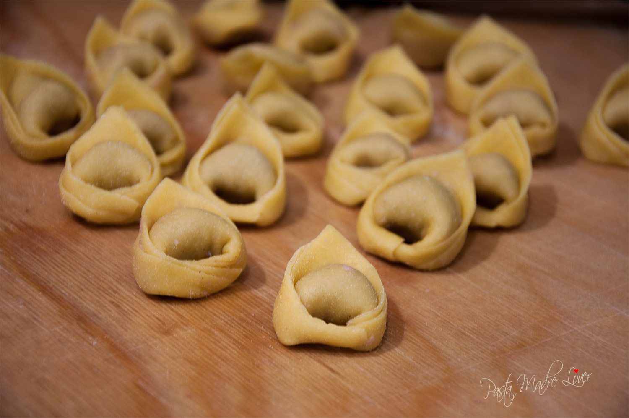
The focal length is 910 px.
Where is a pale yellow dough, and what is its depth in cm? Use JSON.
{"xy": [240, 166], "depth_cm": 26.1}
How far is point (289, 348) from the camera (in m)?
0.229
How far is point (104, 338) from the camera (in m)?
0.225
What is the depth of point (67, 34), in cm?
34.6
